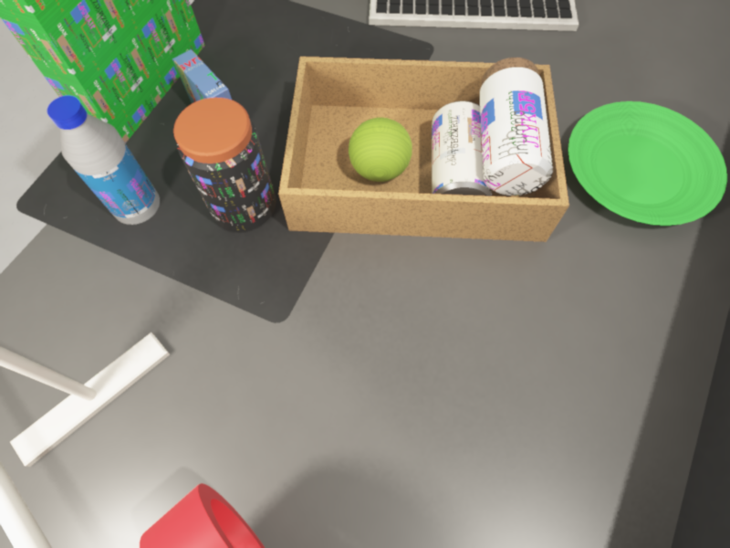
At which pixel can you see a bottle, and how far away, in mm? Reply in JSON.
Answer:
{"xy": [103, 162], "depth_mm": 505}

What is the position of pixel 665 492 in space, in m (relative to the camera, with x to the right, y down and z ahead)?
(0.280, 0.204, 0.471)

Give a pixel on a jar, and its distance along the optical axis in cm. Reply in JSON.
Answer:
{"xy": [226, 163], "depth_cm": 48.5}

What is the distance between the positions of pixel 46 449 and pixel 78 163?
27.9 centimetres

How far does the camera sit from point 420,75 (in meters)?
0.62

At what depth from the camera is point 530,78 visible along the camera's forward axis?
544 millimetres

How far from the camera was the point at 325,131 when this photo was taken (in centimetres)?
65.7

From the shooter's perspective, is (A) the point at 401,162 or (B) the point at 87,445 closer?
(B) the point at 87,445

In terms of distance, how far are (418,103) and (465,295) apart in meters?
0.27

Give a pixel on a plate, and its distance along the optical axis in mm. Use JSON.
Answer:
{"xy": [647, 163], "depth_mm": 629}

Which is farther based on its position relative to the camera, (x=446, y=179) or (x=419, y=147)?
(x=419, y=147)

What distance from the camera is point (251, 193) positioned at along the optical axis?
0.54m

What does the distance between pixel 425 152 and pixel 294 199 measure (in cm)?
19.8

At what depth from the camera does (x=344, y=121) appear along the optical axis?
66.3 cm

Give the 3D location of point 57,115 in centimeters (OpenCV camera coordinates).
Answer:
(-28.3, -14.5, 46.4)

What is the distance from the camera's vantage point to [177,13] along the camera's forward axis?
655 mm

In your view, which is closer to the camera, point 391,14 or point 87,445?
point 87,445

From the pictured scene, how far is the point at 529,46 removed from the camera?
0.72 metres

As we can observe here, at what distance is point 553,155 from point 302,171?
0.956 feet

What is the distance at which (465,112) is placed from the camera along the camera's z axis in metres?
0.58
